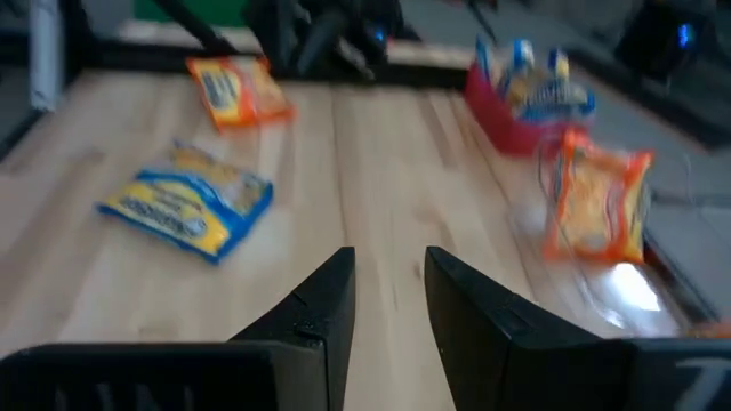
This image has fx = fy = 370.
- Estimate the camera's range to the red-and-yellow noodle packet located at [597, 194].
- The camera sees the red-and-yellow noodle packet located at [597, 194] at a depth of 15.5 in.
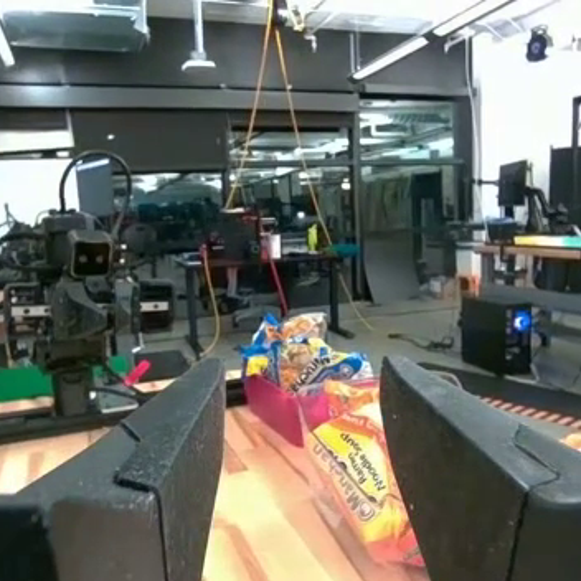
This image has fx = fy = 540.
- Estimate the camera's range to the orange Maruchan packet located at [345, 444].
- The camera sees the orange Maruchan packet located at [345, 444] at a depth of 18.9 in.
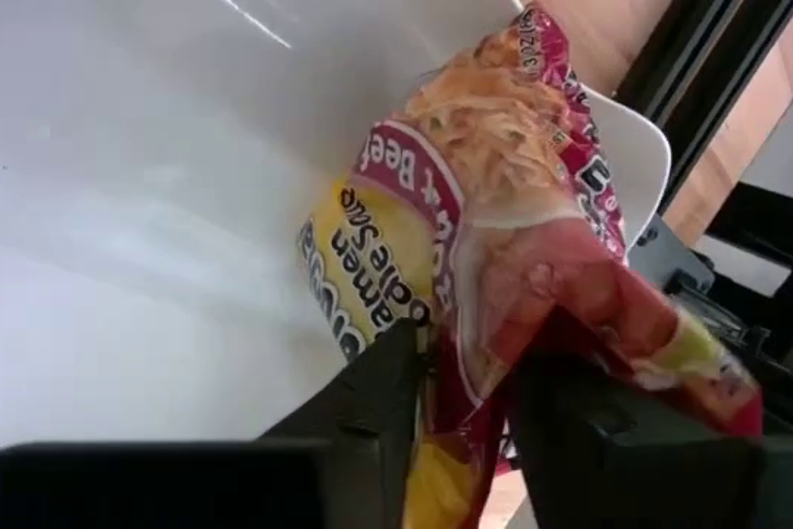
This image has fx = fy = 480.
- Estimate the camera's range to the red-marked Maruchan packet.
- The camera sees the red-marked Maruchan packet at a depth of 3.7 in.
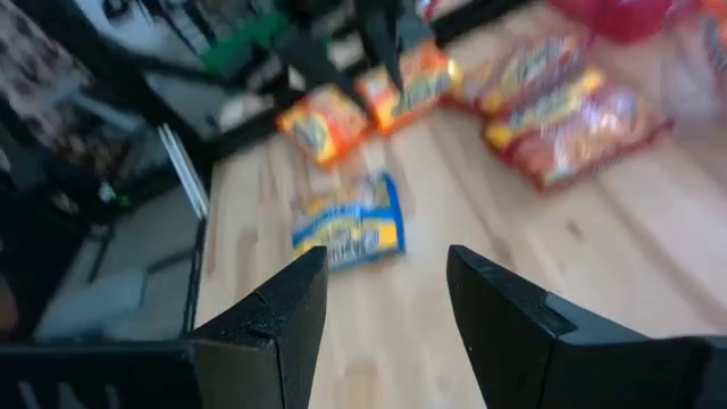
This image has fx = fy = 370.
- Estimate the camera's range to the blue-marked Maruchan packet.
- The camera sees the blue-marked Maruchan packet at a depth of 16.3 in.
